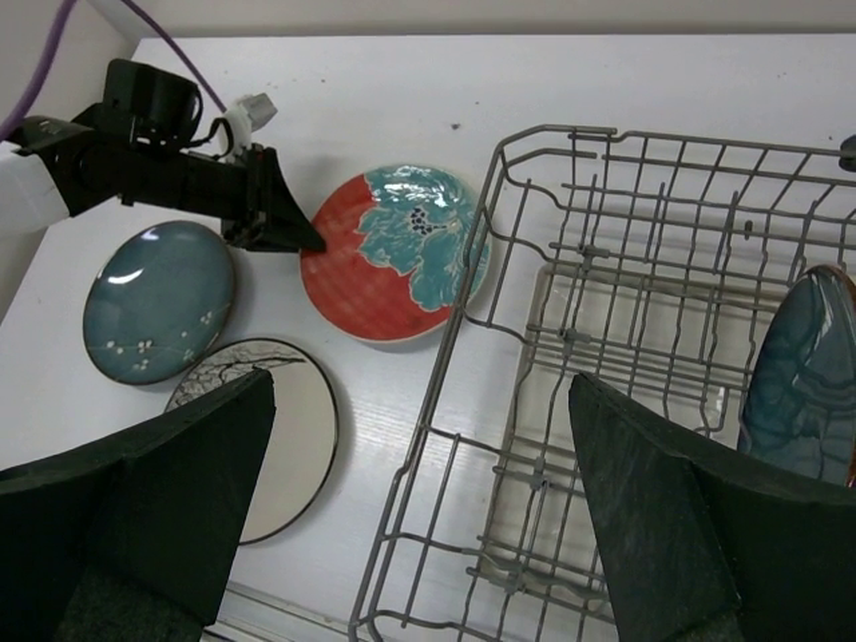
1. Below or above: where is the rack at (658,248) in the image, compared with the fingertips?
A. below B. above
B. above
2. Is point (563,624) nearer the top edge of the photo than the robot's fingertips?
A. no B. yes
A. no
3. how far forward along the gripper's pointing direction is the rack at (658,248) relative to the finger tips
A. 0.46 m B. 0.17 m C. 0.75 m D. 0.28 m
D. 0.28 m
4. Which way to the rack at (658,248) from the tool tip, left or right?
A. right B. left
A. right
